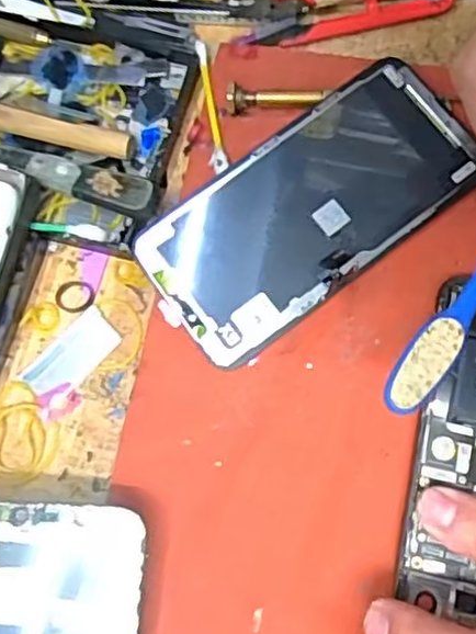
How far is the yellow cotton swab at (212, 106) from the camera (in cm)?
31.3
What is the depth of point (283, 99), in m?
0.305
